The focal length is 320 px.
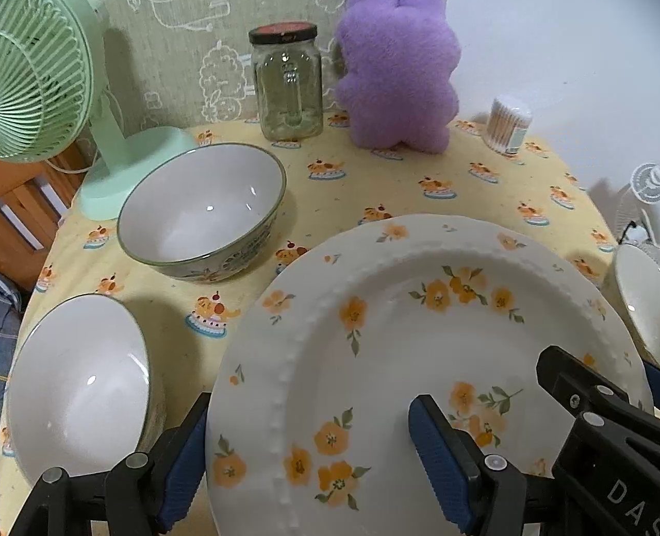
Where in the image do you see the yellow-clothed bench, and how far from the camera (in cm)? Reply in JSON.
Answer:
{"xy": [353, 184], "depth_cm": 30.8}

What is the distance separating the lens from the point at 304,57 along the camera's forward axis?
27.6 centimetres

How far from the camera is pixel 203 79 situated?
0.350 metres

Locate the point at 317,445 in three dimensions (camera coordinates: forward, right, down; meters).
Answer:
(0.099, -0.004, 0.062)

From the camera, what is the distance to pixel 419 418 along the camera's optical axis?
10.1 centimetres

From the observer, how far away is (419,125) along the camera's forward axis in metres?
0.313

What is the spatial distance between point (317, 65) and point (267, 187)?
0.178m

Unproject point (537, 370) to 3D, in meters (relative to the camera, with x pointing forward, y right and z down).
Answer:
(0.113, 0.092, 0.041)

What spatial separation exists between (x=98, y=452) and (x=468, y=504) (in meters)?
0.218

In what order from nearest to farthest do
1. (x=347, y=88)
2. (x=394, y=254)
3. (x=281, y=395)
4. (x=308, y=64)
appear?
(x=281, y=395)
(x=394, y=254)
(x=308, y=64)
(x=347, y=88)

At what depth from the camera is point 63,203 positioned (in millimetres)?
414

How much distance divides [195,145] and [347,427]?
1.222ft

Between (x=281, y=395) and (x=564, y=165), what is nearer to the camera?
(x=281, y=395)

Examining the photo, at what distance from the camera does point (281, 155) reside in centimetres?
33.8

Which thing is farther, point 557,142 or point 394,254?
point 557,142

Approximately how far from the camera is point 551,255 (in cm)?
14.1

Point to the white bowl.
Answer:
(652,303)

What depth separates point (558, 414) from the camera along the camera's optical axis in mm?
110

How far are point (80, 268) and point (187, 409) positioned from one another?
0.662 feet
